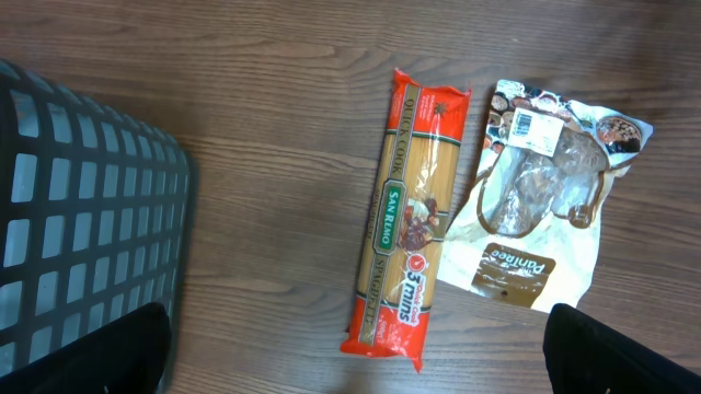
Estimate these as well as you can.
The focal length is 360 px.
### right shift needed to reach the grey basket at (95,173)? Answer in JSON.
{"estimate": false}

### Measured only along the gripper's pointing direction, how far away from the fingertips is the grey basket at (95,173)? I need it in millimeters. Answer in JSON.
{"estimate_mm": 157}

